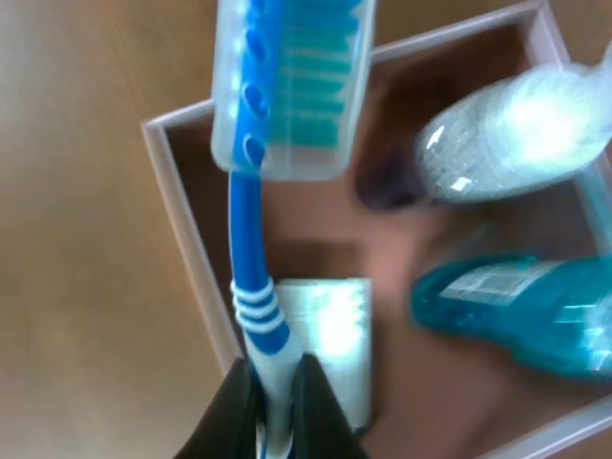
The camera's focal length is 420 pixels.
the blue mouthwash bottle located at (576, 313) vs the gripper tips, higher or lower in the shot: higher
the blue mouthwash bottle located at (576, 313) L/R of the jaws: right
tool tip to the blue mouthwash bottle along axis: 0.05 m
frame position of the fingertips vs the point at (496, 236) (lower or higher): lower
